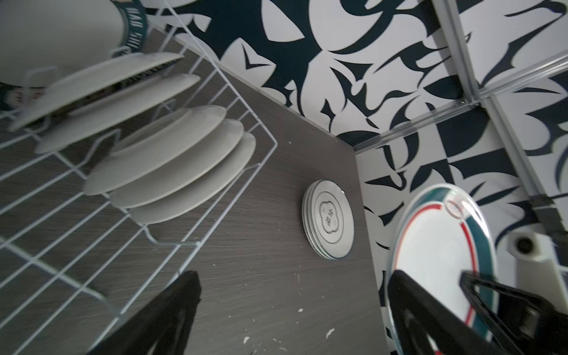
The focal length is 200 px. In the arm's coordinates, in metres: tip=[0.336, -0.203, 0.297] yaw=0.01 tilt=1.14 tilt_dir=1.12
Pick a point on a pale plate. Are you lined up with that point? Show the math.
Pale plate: pixel (186, 198)
Going straight down, the gripper lands at: (150, 282)
Error right in the picture ~ -0.020 m (as if seen from straight overhead; perspective puts the point's pixel right of the landing spot)
Error up in the picture ~ 0.068 m
Picture right, in the arm's axes = (cos(yaw), sin(yaw)) = (cos(0.01), sin(0.01)) = (1.000, 0.010)
Picture up, in the arm's axes = (-sin(yaw), cos(yaw)) = (-0.010, 1.000)
Move = error right * picture right + error up * picture up = -0.020 * (1.000, 0.010) + 0.068 * (-0.010, 1.000) = (-0.021, 0.068) m
New position = tip + move = (0.336, -0.203) + (-0.021, 0.068) = (0.315, -0.135) m
Distance to move = sqrt((-0.021)**2 + 0.068**2) = 0.071 m
Lined up (within 0.02 m)? 0.071 >= 0.02, so no
